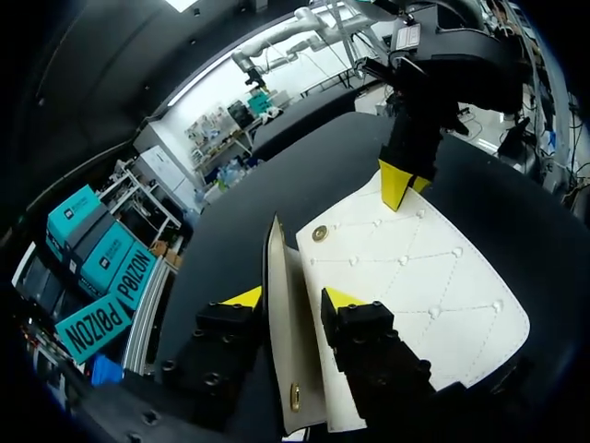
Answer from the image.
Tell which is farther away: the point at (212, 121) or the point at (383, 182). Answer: the point at (212, 121)
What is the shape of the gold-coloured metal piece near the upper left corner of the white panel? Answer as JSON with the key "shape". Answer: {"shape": "round"}
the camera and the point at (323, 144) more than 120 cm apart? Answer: nope
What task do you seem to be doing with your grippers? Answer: Opening a quilted bag
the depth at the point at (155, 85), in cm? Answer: approx. 300.8 cm
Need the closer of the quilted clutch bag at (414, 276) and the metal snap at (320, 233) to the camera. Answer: the quilted clutch bag
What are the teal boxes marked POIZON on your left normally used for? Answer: They are normally used for packing and shipping goods.
